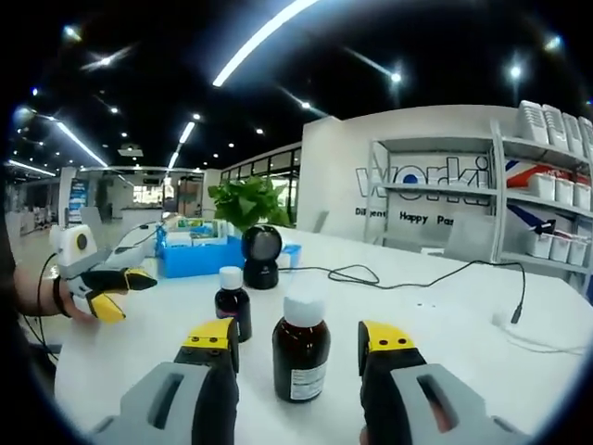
From where the picture was taken, the point at (x=457, y=297) is about 13.2 in away.
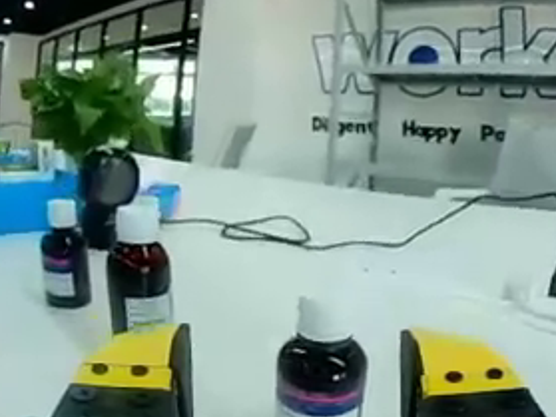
From where the picture was taken, the point at (x=419, y=184) is about 102.4 in away.
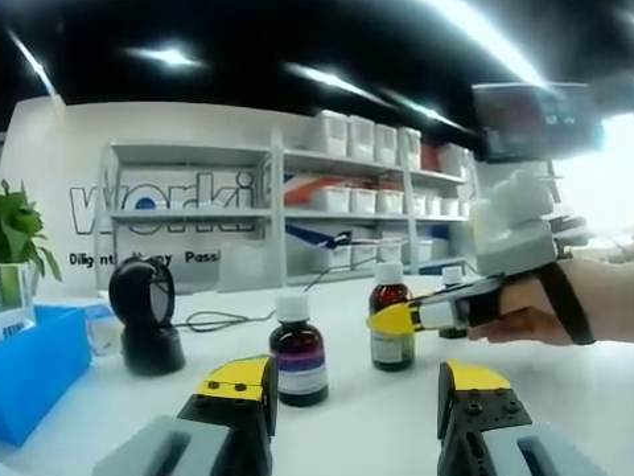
From where the picture was taken, the point at (x=285, y=314) is about 9.2 in away.
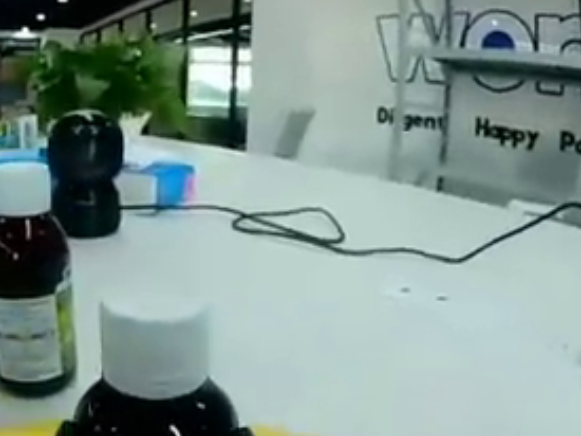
From where the picture was taken, the point at (x=256, y=64) is about 136.7 in away.
